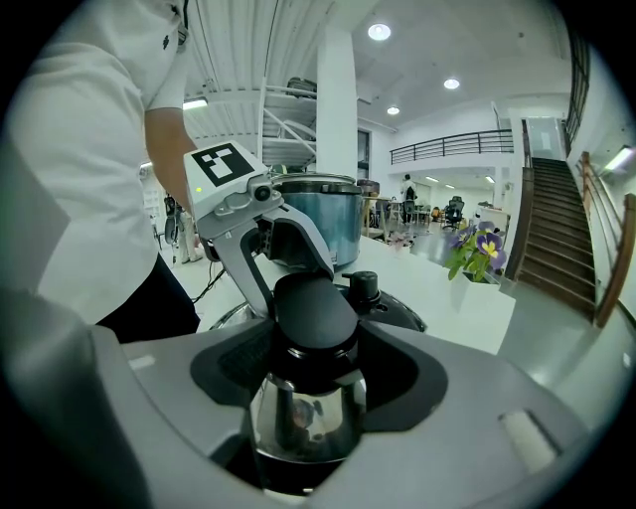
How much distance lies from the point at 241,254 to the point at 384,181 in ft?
27.597

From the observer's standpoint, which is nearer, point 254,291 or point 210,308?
point 254,291

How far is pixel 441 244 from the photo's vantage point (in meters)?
2.506

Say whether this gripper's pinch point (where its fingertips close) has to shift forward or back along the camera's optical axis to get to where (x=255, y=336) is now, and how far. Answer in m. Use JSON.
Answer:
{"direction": "back", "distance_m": 0.040}

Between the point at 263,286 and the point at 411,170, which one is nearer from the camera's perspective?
the point at 263,286

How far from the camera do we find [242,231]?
0.471 ft

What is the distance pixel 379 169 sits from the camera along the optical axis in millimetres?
6752

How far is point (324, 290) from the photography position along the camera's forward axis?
135mm

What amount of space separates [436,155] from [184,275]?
8526mm

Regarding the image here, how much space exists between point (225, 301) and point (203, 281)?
6.734ft

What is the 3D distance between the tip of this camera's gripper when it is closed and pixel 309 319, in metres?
0.007

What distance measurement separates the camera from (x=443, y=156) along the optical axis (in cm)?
428.9

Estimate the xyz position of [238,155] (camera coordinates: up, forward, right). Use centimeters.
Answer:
(10.7, 14.4, -9.2)

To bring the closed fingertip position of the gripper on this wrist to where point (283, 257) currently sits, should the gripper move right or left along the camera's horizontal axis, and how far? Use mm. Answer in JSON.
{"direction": "left", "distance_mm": 44}

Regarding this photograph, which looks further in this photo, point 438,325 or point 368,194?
point 368,194

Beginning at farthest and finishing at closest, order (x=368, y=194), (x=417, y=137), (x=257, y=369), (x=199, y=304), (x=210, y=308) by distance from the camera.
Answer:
1. (x=417, y=137)
2. (x=368, y=194)
3. (x=199, y=304)
4. (x=210, y=308)
5. (x=257, y=369)

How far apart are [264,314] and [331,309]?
55 millimetres

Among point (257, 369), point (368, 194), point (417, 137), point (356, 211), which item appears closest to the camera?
point (257, 369)

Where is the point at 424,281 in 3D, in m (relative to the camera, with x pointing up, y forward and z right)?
(-0.078, 0.307, 0.250)

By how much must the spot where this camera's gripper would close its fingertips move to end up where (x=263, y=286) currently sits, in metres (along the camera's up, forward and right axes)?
(0.020, 0.019, -0.041)

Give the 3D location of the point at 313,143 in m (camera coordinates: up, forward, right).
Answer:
(0.900, 1.133, -0.042)

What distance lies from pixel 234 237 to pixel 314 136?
1495mm

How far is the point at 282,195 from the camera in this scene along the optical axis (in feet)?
0.950

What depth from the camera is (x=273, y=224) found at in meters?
0.173

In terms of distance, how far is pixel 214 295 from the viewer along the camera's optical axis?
0.879 ft

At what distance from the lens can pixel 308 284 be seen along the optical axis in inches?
5.68

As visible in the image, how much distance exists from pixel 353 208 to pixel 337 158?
892 millimetres
